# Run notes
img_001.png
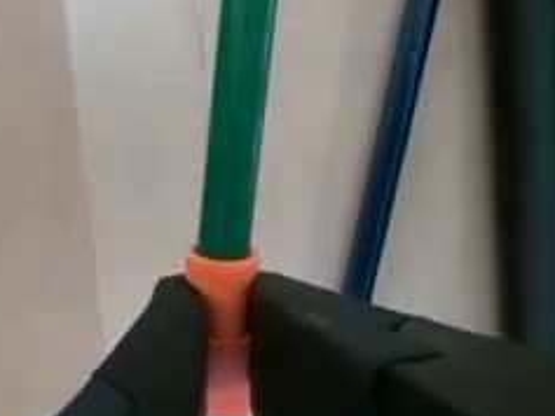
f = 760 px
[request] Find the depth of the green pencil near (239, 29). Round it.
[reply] Roughly 10 cm
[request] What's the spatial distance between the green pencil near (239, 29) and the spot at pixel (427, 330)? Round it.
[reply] Roughly 4 cm
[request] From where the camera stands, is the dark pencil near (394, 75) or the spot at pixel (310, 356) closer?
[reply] The spot at pixel (310, 356)
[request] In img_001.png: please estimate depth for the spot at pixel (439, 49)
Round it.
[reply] Roughly 19 cm
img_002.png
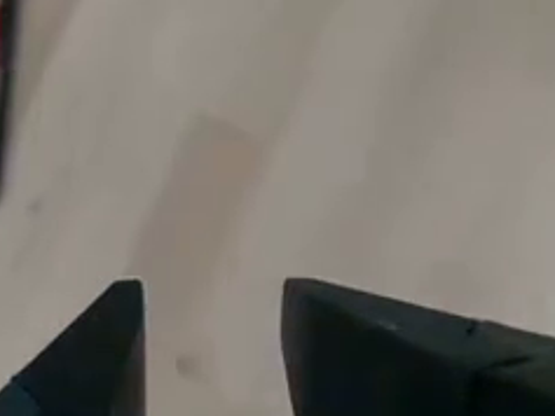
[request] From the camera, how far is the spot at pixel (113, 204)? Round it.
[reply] Roughly 41 cm
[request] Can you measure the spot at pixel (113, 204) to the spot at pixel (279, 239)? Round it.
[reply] Roughly 9 cm
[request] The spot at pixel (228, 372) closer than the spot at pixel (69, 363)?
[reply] Nope
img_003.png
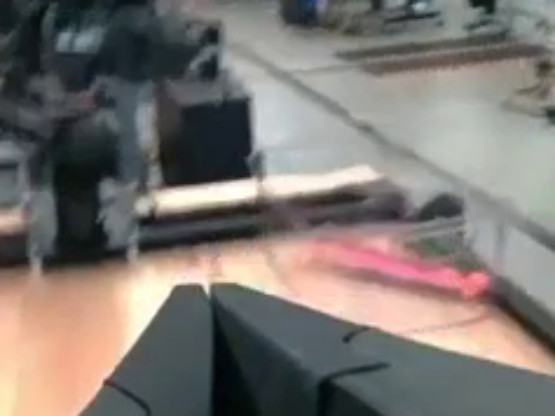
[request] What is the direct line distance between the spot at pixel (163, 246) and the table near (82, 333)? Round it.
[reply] Roughly 19 cm
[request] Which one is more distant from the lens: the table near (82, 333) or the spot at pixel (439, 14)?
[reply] The spot at pixel (439, 14)
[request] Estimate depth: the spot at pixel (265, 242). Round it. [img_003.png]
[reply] Roughly 87 cm
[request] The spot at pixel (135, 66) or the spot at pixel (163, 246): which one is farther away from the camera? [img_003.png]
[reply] The spot at pixel (163, 246)
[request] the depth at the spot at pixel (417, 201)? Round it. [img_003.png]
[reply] Roughly 90 cm
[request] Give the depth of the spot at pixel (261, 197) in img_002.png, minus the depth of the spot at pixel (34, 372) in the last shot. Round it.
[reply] -23 cm
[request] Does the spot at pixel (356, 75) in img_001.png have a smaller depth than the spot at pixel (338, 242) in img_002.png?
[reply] Yep
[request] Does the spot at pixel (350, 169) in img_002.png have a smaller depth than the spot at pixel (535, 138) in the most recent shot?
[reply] Yep
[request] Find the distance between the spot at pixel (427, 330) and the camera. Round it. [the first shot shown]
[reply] Roughly 8 cm
